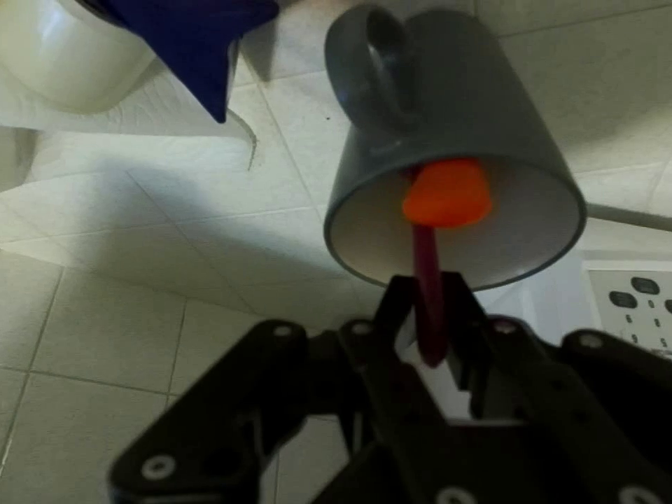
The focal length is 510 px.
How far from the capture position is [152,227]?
0.38 meters

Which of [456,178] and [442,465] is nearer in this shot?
[442,465]

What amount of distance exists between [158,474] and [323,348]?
0.05 meters

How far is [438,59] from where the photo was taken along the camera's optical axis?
0.19 metres

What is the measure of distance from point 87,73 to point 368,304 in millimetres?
340

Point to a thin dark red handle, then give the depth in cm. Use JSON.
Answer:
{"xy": [425, 255], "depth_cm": 15.8}

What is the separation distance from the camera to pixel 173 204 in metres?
0.35

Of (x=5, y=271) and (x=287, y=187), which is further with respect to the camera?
(x=5, y=271)

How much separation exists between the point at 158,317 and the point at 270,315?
0.11 meters

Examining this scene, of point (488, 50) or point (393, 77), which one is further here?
point (488, 50)

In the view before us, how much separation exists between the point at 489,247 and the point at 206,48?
130 mm

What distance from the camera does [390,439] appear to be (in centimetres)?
8.4

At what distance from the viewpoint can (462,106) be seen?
0.17 m

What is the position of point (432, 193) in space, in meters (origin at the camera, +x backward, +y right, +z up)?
(-0.153, 0.029, 0.017)

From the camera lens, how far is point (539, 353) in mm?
117

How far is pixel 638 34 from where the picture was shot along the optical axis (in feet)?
0.77

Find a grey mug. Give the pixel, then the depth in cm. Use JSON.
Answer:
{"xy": [475, 105], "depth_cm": 16.7}

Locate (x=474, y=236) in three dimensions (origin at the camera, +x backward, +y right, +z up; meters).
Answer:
(-0.204, 0.055, 0.006)

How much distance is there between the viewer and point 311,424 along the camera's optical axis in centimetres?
12.2
